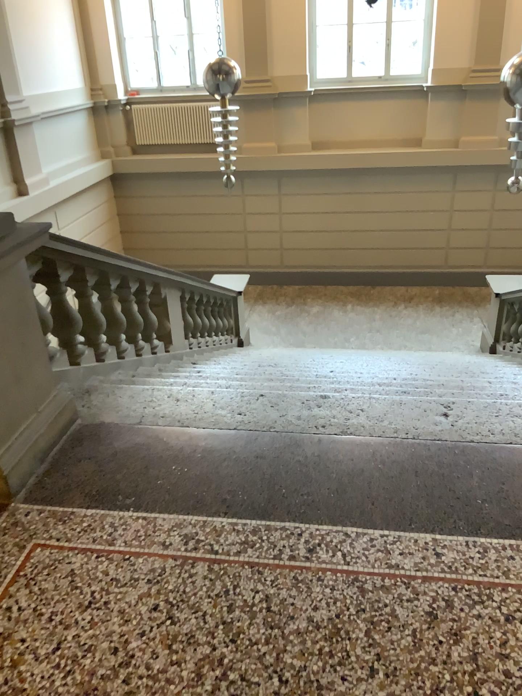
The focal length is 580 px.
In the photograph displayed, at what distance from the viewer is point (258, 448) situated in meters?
2.41

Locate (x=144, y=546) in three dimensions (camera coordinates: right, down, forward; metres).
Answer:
(-0.39, 0.69, 1.94)

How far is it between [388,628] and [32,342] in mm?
1670

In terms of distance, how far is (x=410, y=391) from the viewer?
294cm

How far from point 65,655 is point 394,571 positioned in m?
0.98

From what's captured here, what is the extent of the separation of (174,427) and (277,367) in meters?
1.07

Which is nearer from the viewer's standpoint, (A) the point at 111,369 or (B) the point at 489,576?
(B) the point at 489,576

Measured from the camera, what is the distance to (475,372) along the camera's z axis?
3.30 meters

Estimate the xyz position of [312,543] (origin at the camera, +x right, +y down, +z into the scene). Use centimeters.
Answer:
(17, 67, 191)

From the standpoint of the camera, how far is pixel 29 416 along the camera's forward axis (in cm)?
234

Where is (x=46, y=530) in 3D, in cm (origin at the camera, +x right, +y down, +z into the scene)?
(-74, 66, 202)

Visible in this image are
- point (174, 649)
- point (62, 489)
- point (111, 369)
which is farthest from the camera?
point (111, 369)

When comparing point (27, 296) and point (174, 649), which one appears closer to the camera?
point (174, 649)

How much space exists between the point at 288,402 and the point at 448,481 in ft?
2.88

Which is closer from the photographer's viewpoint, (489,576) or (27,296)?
(489,576)

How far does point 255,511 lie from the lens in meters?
2.07

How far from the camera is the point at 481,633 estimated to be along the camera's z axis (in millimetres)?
1602

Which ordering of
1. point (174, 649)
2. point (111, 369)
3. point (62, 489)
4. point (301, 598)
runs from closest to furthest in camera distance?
point (174, 649)
point (301, 598)
point (62, 489)
point (111, 369)

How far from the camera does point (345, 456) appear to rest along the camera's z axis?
2328mm

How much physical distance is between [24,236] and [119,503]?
1.07 metres

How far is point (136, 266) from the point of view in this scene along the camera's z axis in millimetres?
3838

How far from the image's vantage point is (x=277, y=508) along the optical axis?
2.08 metres

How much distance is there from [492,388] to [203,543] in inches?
69.3
